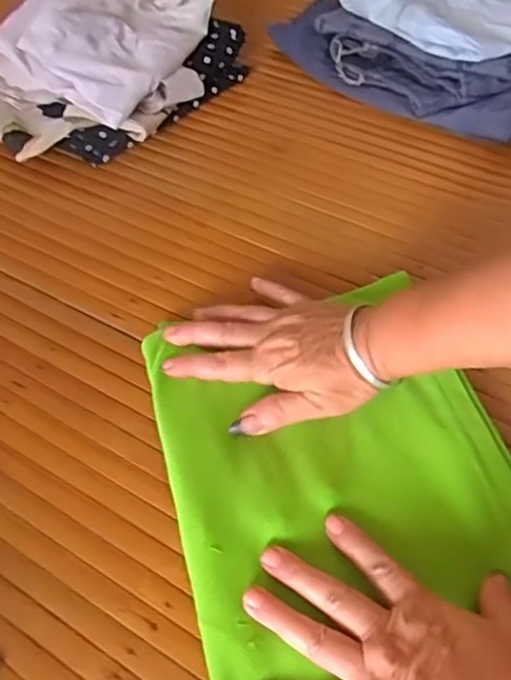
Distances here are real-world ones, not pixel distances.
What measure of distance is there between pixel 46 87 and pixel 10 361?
0.950ft

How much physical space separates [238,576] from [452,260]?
0.318 meters

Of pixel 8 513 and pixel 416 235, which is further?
pixel 416 235

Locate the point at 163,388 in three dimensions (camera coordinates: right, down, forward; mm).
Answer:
(-62, 33, 431)

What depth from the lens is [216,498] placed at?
372 millimetres

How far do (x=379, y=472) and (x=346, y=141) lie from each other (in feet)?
1.234

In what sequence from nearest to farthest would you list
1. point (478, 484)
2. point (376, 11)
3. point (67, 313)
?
point (478, 484) < point (67, 313) < point (376, 11)

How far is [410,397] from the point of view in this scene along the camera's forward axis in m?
0.414

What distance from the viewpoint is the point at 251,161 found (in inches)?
24.64

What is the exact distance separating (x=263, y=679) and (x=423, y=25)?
602 millimetres

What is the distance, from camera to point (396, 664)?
287 mm

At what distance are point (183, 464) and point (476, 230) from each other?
1.075ft

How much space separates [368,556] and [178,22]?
0.570 meters

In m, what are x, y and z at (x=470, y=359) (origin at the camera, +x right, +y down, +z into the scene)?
(0.118, 0.011, 0.347)

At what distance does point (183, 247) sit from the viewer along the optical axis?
1.798 feet

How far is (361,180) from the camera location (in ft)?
1.957

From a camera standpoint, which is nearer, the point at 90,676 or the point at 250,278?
the point at 90,676

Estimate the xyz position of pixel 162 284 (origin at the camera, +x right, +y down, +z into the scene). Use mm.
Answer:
(-75, -44, 522)

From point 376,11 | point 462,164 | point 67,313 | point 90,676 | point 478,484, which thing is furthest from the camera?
point 376,11

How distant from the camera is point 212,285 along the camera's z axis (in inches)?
20.43

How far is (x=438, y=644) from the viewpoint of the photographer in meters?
0.284

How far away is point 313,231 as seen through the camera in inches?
21.93
